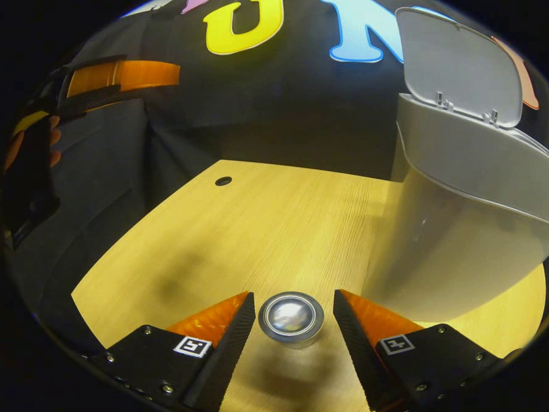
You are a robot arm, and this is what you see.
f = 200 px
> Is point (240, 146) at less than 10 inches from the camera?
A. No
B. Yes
A. No
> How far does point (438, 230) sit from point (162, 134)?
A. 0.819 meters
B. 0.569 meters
A. 0.819 meters
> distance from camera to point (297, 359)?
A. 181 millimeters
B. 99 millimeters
A. 181 millimeters
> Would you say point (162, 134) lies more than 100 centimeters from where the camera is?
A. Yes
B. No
B. No
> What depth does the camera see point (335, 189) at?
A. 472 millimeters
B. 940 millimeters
A. 472 millimeters
